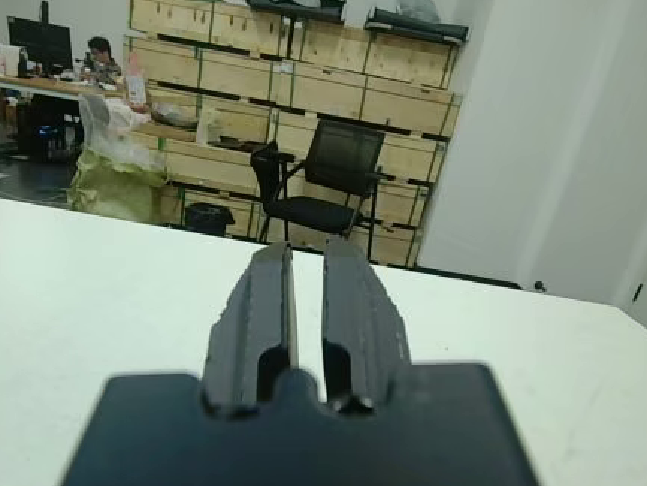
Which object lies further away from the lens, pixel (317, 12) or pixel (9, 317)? pixel (317, 12)
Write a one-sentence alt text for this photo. A dark two-fingered gripper points across an empty white table toward a workspace with a chair, stacked crates and a person at a desk.
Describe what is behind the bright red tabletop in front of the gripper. The tabletop is white, not red, and behind it are a chair and a stack of crates.
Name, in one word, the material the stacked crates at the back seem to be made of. Wood
